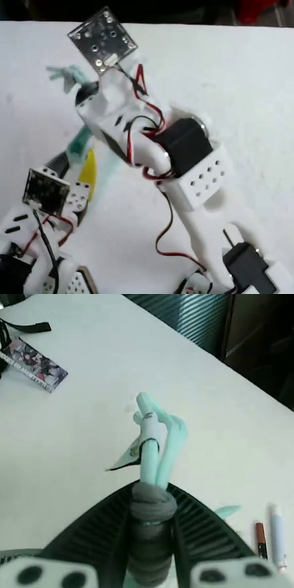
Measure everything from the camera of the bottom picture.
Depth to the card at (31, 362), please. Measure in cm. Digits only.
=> 44.4
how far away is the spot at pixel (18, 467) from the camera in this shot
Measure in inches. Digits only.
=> 15.5
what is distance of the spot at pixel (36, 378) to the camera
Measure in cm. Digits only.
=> 44.0
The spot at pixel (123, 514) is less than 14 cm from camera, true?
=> yes
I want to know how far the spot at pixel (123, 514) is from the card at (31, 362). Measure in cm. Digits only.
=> 40.7
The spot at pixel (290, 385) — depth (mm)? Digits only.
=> 775
